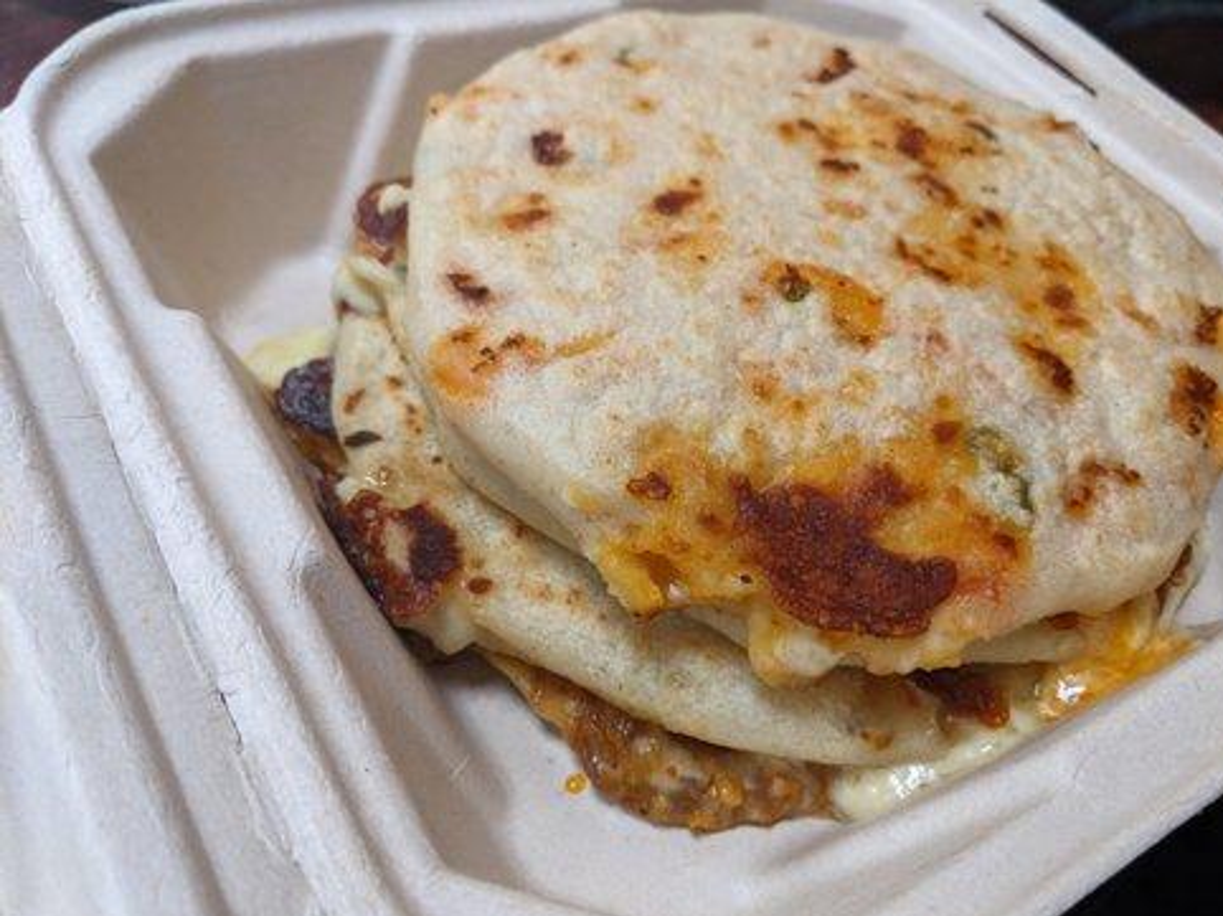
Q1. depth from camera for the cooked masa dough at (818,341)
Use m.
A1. 0.29

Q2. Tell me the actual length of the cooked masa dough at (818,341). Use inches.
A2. 5

